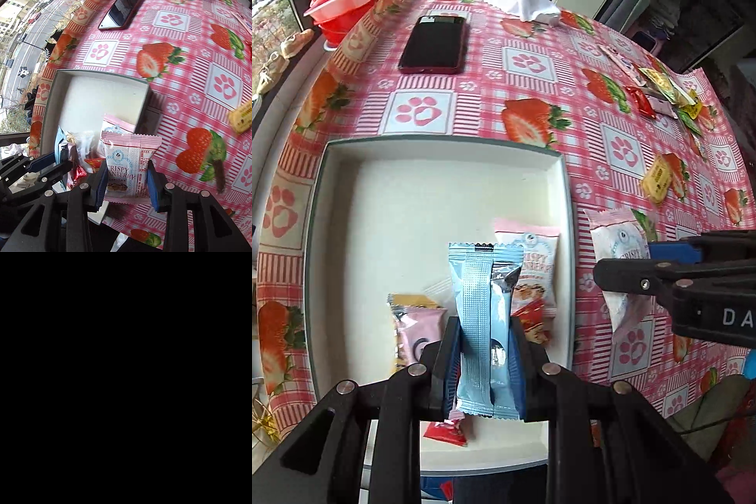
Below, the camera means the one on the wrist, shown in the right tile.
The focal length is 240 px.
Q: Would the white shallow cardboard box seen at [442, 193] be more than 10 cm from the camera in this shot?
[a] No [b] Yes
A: [b]
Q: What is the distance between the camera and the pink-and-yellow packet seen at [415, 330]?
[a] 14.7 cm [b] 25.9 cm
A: [a]
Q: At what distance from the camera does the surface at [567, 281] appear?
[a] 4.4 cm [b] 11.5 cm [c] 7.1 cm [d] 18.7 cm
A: [d]
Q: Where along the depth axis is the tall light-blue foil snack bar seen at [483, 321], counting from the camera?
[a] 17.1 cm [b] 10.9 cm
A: [b]
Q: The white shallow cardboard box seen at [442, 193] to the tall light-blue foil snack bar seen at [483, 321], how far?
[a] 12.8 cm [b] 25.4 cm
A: [a]
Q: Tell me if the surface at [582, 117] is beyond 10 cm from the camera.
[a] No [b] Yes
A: [b]
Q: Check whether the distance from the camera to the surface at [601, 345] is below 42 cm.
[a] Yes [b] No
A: [a]
